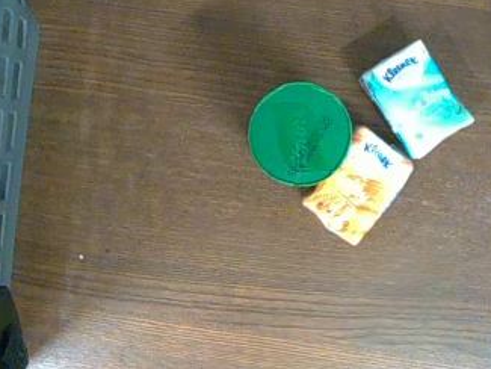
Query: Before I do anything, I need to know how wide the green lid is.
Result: 0.065 meters
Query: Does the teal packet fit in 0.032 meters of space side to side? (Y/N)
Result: N
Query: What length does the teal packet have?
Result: 0.072 meters
